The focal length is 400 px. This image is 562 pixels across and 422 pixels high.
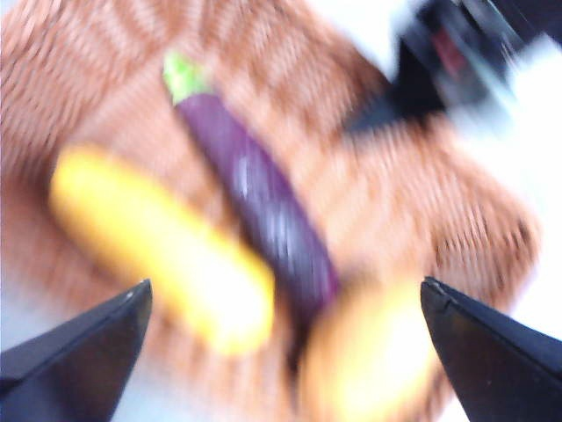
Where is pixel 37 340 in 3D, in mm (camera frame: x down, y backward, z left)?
(30, -93, 58)

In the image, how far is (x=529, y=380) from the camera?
0.06 metres

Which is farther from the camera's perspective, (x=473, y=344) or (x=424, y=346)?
(x=424, y=346)

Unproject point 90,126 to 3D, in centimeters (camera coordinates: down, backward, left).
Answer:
(-5.1, -23.8, 11.7)

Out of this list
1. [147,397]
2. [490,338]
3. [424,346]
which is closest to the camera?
[147,397]

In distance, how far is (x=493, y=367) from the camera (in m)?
0.10

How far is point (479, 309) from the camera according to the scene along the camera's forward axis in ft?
0.35

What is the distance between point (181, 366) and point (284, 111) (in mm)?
215

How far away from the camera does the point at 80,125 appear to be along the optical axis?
0.774ft

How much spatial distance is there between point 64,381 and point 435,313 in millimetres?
103

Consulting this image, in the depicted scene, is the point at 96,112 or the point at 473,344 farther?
the point at 96,112

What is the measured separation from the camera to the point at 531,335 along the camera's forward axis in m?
0.09

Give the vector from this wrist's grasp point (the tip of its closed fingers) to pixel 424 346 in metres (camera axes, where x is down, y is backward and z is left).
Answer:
(0.043, -0.074, -0.071)

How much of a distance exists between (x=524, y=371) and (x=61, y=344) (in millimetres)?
100

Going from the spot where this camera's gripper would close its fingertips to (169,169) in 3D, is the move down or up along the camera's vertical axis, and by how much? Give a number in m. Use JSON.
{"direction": "up", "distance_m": 0.053}

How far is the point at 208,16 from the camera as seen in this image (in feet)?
0.85

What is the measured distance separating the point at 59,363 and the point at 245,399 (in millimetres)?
181

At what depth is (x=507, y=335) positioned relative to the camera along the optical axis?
93 millimetres

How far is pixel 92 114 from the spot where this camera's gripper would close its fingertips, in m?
0.18

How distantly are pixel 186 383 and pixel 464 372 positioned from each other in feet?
0.27

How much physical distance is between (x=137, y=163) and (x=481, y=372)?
0.21 meters

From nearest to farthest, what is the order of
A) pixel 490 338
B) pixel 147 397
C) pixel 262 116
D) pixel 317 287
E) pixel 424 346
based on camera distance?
pixel 147 397, pixel 490 338, pixel 424 346, pixel 317 287, pixel 262 116

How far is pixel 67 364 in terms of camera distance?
8.9 centimetres

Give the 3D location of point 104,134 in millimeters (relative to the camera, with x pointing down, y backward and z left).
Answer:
(-46, -239, 109)

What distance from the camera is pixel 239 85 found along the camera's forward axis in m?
0.27

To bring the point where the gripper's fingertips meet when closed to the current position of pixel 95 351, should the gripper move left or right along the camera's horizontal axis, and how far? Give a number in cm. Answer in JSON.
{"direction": "left", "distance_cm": 4.8}
